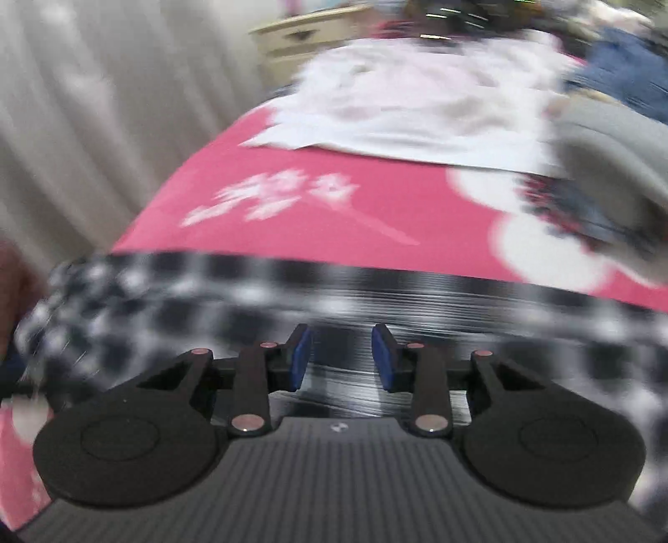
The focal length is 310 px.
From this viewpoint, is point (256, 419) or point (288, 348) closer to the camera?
point (256, 419)

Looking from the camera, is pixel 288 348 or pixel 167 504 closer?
pixel 167 504

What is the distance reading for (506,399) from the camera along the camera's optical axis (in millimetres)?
65

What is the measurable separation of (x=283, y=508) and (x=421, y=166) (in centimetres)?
30.7

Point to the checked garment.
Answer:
(125,309)

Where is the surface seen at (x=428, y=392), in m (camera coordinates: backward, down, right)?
(-0.075, 0.027, 0.023)

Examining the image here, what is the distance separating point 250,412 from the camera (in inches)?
2.57

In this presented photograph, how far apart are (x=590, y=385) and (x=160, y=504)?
0.632ft

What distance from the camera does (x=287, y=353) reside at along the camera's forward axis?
0.107 m

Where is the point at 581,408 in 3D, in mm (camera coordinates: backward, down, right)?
(-55, 29, 59)

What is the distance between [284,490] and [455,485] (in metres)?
0.029

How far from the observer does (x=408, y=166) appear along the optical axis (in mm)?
290

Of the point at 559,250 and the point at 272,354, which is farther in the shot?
the point at 559,250

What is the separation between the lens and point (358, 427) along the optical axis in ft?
0.204

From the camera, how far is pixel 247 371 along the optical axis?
0.085 meters

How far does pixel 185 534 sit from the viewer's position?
0.032m

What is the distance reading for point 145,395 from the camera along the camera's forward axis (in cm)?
6.2
